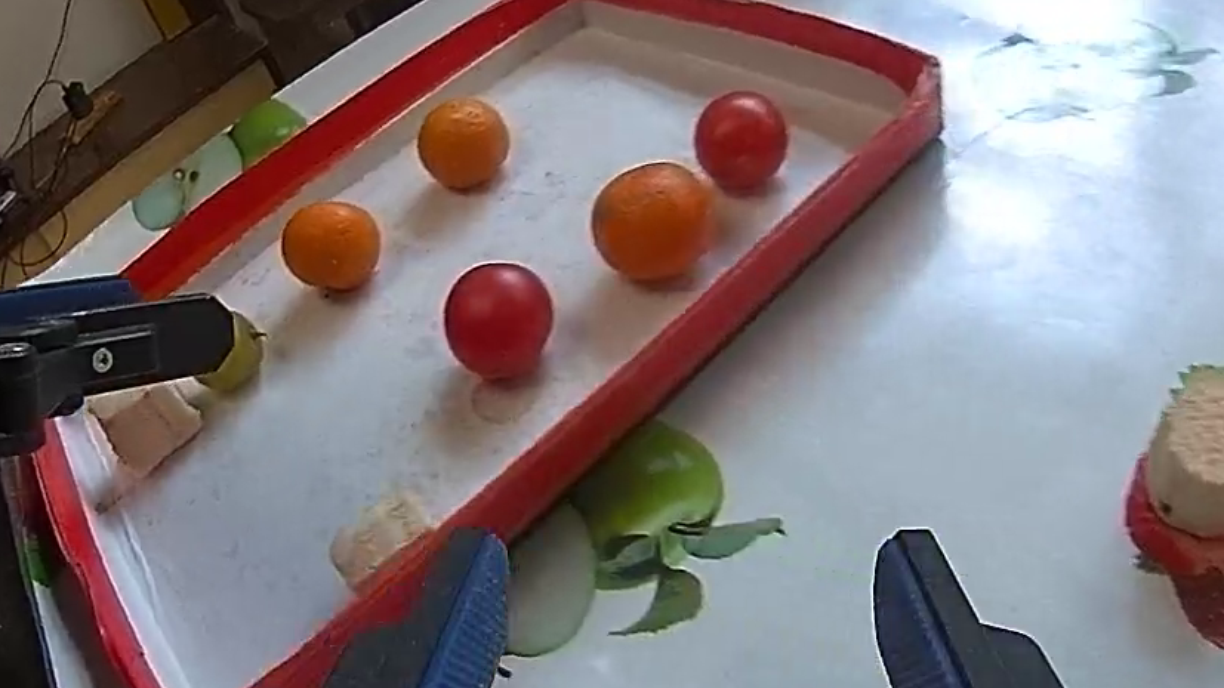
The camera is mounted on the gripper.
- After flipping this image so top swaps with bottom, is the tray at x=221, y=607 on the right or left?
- Left
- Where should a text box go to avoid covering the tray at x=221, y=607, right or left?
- Right
